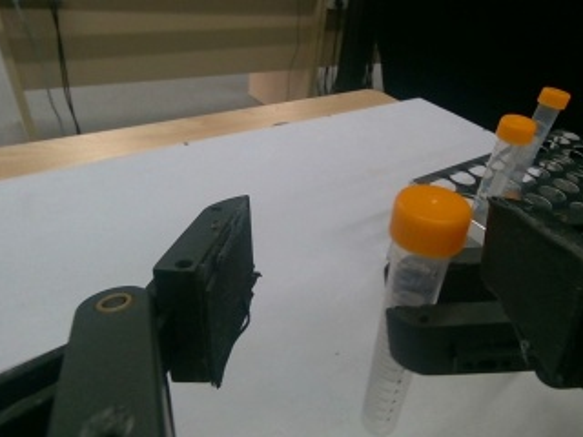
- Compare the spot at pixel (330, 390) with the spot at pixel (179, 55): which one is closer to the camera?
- The spot at pixel (330, 390).
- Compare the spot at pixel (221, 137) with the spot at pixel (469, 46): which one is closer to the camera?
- The spot at pixel (221, 137).
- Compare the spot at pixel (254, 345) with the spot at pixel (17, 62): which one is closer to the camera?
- The spot at pixel (254, 345).
